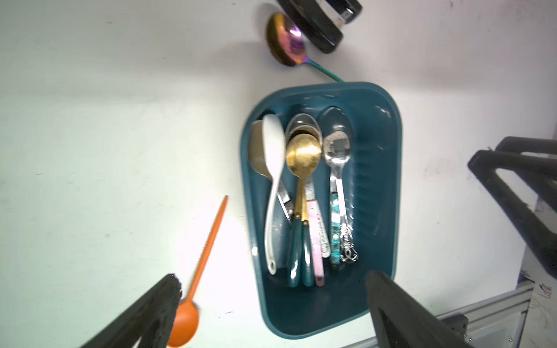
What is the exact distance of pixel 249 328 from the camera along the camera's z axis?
10.82 inches

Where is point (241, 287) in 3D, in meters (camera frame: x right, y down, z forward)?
(-0.046, 0.144, 0.259)

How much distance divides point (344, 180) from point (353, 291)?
13.7cm

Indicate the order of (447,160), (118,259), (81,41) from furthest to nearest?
(447,160) → (118,259) → (81,41)

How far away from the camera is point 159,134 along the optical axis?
0.653 feet

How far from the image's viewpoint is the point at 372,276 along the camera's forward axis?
94mm

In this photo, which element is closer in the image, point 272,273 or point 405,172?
point 272,273

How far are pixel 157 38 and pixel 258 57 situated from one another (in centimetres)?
9.6

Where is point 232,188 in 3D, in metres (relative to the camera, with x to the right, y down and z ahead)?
(-0.051, 0.018, 0.229)

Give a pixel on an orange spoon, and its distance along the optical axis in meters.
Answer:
(207, 244), 0.233 meters

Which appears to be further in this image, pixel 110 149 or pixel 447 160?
pixel 447 160

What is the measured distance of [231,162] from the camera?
8.76 inches

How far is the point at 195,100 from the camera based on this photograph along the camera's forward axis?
201mm

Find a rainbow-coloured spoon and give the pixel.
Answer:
(285, 39)

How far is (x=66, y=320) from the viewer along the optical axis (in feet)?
0.70

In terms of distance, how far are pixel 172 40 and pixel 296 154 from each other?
16.0 centimetres

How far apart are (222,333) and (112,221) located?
196mm

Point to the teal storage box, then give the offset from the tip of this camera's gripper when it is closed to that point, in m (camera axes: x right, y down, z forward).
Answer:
(376, 180), offset (0.121, -0.041, 0.141)

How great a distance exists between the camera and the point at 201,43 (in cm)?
19.3

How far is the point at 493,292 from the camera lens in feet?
1.36
